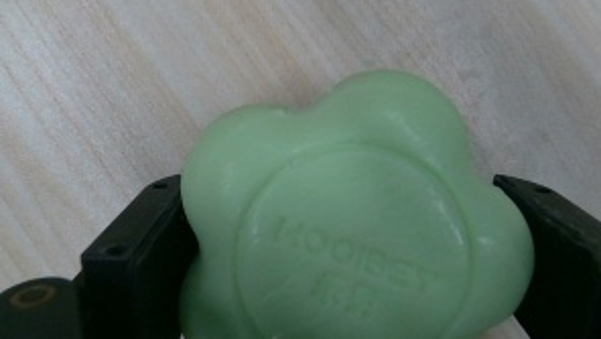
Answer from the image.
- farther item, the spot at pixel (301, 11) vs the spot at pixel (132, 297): the spot at pixel (301, 11)
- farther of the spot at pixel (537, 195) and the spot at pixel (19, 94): the spot at pixel (19, 94)
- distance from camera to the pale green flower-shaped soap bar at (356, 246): 59 mm
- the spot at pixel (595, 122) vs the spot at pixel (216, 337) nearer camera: the spot at pixel (216, 337)
